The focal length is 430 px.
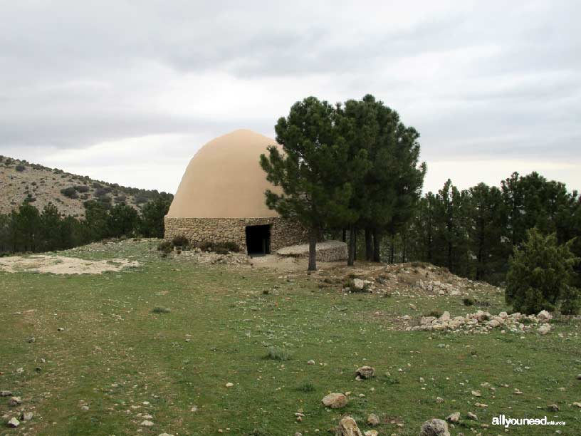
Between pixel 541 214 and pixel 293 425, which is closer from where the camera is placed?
pixel 293 425

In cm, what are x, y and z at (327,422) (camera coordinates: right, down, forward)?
(46, 258, 545)

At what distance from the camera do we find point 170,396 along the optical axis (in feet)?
20.9

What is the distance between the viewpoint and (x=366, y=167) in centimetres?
1945

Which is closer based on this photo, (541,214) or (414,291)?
(414,291)

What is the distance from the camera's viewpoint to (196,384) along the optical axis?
6.86m

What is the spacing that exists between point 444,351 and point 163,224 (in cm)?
2908

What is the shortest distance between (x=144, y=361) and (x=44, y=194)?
58.2 metres

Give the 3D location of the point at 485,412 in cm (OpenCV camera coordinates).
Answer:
(252, 252, 556)

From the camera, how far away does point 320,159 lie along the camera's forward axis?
62.7ft

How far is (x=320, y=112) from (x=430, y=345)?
43.0ft

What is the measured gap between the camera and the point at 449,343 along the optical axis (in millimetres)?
9195

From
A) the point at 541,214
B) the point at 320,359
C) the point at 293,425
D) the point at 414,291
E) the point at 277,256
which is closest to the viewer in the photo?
the point at 293,425

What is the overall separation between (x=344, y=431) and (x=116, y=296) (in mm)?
11241

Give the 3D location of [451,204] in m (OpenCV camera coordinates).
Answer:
(9.19, -0.75, 24.64)

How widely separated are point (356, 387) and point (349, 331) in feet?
13.3

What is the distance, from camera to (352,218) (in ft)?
64.5

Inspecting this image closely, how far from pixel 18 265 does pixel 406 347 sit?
60.8 ft

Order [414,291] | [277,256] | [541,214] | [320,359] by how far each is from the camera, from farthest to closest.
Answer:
[277,256] > [541,214] > [414,291] > [320,359]

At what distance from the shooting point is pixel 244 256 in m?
23.5

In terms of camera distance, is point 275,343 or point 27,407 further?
point 275,343

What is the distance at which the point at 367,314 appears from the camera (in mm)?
12961

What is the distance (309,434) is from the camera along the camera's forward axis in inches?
203
